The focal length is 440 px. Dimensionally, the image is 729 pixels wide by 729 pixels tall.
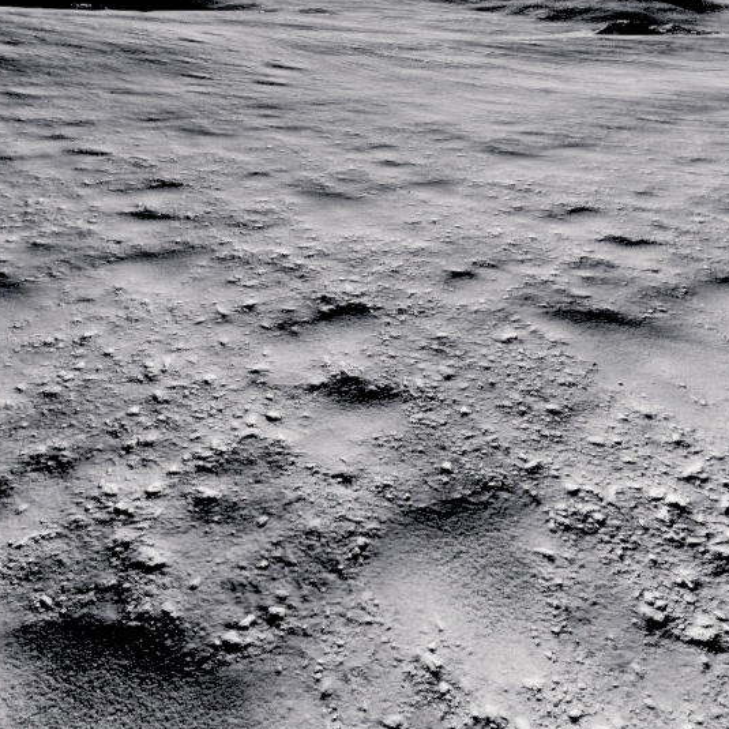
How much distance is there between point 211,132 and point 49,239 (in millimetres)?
4883

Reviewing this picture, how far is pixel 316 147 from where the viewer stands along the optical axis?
8.26 metres

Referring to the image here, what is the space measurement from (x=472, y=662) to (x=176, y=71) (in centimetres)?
1671

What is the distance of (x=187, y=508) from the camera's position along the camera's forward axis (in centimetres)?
241

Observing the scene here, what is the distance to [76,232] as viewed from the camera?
5.16 m

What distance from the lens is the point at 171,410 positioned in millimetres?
3000

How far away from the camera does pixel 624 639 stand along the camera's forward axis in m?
1.85

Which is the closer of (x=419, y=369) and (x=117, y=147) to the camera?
(x=419, y=369)

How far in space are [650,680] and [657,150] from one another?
998cm

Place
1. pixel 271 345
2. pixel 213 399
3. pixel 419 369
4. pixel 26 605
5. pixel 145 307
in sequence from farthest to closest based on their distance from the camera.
1. pixel 145 307
2. pixel 271 345
3. pixel 419 369
4. pixel 213 399
5. pixel 26 605

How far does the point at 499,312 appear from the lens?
397cm

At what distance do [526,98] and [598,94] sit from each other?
318cm

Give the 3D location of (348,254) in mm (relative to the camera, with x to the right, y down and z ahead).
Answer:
(-172, -1200, 4871)

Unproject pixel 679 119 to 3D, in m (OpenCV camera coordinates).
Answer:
(8.22, -6.36, 11.47)

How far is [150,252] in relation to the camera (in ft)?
15.9

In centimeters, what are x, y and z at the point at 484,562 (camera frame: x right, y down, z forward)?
(62, 101, 216)

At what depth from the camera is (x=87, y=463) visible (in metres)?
2.64

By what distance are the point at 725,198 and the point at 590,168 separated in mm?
2088

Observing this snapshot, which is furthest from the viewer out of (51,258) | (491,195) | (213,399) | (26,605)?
(491,195)

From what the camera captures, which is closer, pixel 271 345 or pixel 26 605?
pixel 26 605

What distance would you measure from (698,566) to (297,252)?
4.31 meters

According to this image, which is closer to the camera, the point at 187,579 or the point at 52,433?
the point at 187,579

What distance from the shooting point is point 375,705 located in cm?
170
